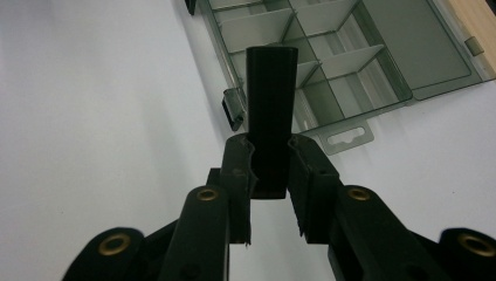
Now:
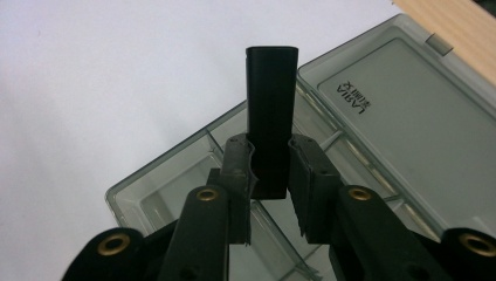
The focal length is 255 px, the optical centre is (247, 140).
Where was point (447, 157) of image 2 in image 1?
[396, 21]
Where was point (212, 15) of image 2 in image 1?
out of view
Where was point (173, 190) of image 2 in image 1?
out of view
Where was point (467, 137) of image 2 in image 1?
[414, 17]
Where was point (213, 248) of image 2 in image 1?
on the gripper
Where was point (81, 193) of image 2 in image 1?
out of view
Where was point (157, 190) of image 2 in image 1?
out of view
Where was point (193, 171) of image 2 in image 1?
out of view
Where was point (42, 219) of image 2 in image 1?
out of view
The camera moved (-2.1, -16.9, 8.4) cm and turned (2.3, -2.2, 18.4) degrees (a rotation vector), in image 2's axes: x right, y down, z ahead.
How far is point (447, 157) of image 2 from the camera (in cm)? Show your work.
Match in image 1: (396, 21)
Lens distortion: small
Corrected for the turn = (396, 21) rotated by (-2.3, 2.2, -18.4) degrees = (362, -11)
Disparity in y = -11 − 157 = -168 px
Pixels from centre = -11 − 140 = -151 px
Depth = (focal length × move down − pixels from centre × move ahead) / disparity = (255 × (-16.9) − (-151) × 8.4) / (-168) = (-4309.5 − (-1268.4)) / (-168) = -3041.1 / (-168) = 18.1 cm
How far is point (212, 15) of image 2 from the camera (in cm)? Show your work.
Match in image 1: out of view, so can't triangulate
Estimated depth ≈ 23.0 cm
